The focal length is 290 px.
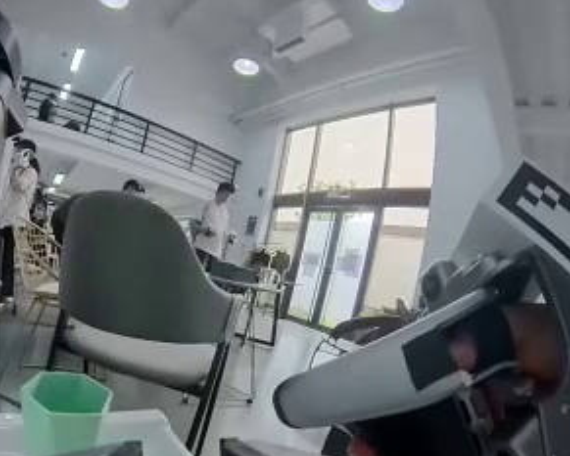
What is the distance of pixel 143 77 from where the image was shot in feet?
17.349

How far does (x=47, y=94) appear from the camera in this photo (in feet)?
14.069

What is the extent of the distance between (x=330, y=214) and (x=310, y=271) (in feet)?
3.642

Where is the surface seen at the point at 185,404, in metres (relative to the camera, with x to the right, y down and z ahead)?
(-0.455, 0.877, 1.241)

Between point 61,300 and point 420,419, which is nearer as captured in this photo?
point 420,419

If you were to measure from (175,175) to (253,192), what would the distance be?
1.748m

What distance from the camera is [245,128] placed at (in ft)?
23.165

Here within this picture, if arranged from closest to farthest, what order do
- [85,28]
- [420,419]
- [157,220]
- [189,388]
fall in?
1. [420,419]
2. [157,220]
3. [189,388]
4. [85,28]

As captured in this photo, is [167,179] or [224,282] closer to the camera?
[224,282]

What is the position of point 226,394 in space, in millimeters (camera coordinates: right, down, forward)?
(-301, 984, 1560)

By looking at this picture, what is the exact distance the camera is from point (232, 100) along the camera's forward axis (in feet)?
21.785

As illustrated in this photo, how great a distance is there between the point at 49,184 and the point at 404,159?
6.772 metres

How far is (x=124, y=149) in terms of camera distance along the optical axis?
520.7 cm

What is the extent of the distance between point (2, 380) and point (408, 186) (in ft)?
18.089

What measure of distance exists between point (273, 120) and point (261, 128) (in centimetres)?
34.5

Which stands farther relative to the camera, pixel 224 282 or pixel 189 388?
pixel 224 282

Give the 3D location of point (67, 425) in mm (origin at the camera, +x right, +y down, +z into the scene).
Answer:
(-131, 124, 124)

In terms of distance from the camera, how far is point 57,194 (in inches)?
200.56

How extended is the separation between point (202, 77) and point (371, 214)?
4.313 metres

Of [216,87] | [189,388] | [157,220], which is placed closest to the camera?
[157,220]

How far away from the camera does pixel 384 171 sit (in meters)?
5.356

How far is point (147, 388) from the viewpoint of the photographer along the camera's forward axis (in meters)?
1.254

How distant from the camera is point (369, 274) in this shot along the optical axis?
5.078m
